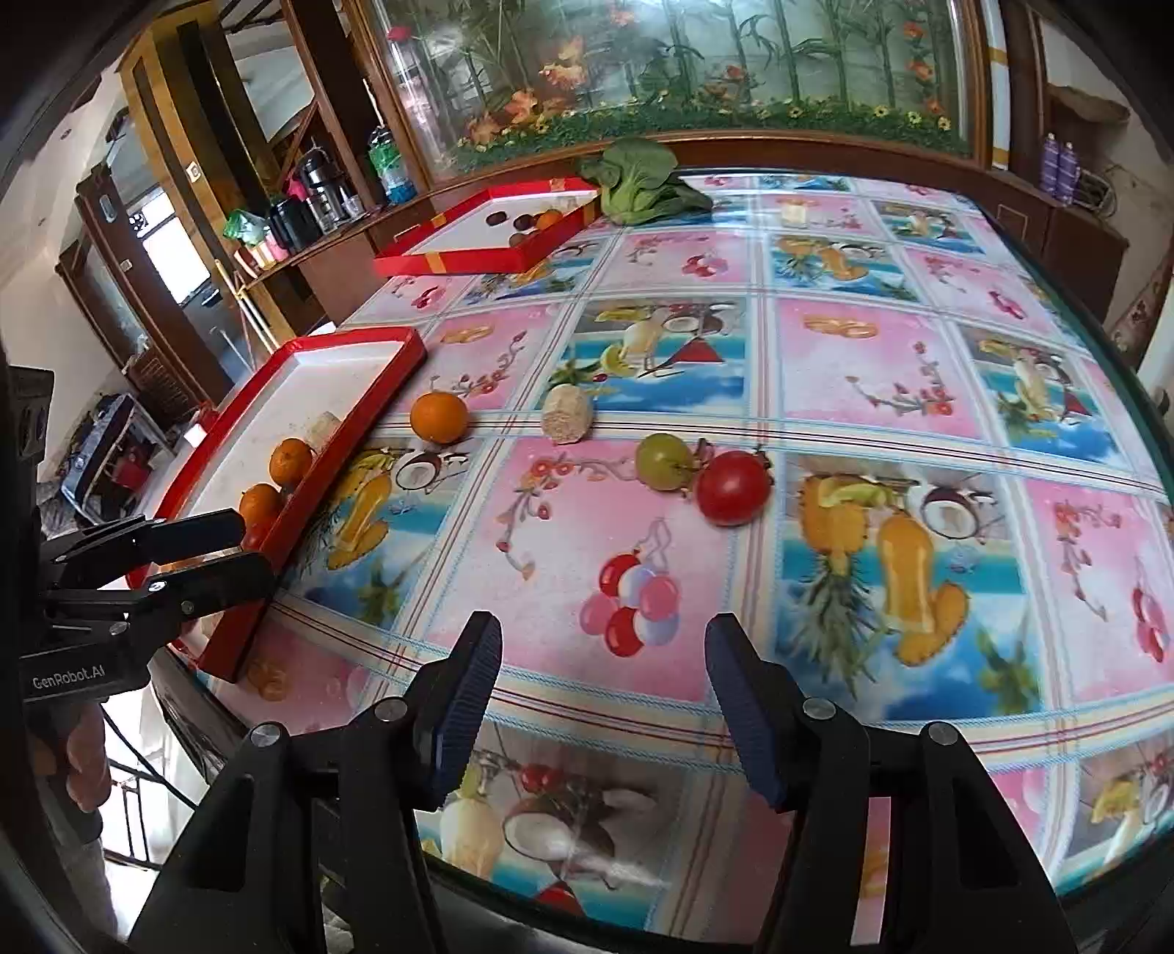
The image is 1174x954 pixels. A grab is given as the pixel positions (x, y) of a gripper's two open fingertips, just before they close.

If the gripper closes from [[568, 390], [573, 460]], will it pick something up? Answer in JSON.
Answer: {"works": true}

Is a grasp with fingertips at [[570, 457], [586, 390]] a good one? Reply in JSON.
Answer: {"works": true}

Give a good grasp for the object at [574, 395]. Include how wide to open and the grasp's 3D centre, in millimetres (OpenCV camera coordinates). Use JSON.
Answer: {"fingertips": [[525, 438], [613, 406]], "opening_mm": 50, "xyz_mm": [-16, -45, 242]}

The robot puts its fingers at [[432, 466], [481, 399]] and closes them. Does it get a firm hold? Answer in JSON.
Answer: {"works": true}

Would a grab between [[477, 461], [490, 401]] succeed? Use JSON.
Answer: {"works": false, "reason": "misses"}

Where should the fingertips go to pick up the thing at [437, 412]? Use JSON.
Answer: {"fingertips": [[405, 447], [486, 421]]}

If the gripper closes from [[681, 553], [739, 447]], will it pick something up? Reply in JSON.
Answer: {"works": true}

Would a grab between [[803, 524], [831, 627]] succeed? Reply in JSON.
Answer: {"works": false, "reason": "misses"}

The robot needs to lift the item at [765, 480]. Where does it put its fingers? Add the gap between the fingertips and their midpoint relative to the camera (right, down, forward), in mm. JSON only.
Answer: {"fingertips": [[682, 512], [781, 501]], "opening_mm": 44, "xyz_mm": [57, 1, 187]}

